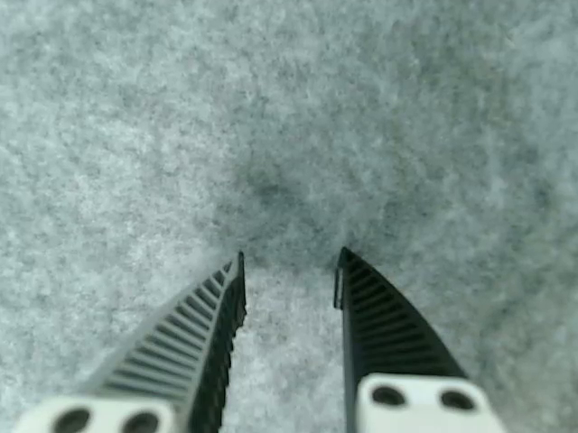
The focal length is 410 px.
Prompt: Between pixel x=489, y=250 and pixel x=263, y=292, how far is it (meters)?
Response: 0.070

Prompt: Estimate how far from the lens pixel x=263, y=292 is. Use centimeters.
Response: 12.7

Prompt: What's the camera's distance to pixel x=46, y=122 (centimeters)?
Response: 10.9

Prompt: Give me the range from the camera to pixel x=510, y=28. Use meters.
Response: 0.105

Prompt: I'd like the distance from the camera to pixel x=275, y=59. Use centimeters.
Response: 10.6

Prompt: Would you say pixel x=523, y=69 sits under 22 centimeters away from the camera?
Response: Yes

